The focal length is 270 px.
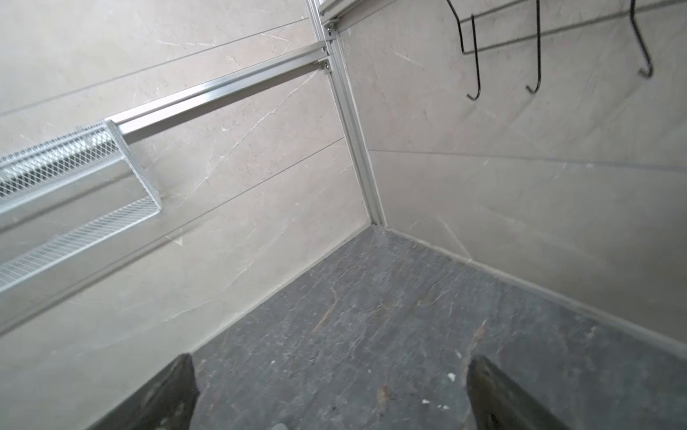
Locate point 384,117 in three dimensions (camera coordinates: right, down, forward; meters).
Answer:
(0.088, -0.200, 0.599)

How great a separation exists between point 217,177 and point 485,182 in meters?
0.506

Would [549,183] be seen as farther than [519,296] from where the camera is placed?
No

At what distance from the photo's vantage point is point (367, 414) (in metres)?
0.365

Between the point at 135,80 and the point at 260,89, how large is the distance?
0.697ft

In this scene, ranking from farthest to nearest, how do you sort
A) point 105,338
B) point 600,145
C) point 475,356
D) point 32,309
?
point 105,338
point 32,309
point 475,356
point 600,145

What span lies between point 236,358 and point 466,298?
0.423 metres

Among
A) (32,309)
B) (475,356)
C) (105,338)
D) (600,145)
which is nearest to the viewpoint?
(600,145)

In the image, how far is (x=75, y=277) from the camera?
0.455 meters

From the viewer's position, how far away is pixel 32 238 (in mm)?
417

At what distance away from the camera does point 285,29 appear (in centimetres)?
56.0

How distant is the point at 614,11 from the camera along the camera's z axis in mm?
272

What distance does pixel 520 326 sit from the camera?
1.306 feet

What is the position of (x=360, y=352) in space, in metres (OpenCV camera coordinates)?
(0.026, 0.204, 0.440)

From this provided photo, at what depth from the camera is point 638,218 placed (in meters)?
0.340

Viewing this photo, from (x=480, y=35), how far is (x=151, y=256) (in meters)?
0.643

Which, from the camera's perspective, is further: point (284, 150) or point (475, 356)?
point (284, 150)

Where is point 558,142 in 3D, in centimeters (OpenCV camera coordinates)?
(27.8, -8.8, 36.5)

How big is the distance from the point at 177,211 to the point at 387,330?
43.9cm

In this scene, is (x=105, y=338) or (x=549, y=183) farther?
(x=105, y=338)

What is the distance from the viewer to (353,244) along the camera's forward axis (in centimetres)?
69.4

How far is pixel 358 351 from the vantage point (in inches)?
17.46

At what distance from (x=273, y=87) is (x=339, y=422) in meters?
0.567
